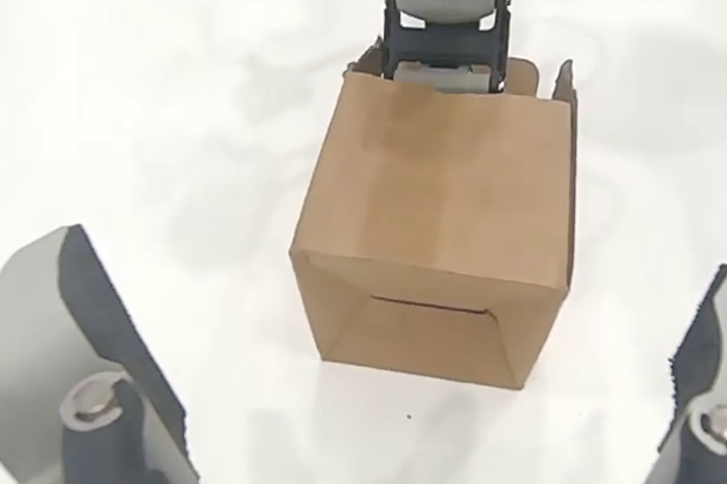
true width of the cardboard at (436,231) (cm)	8
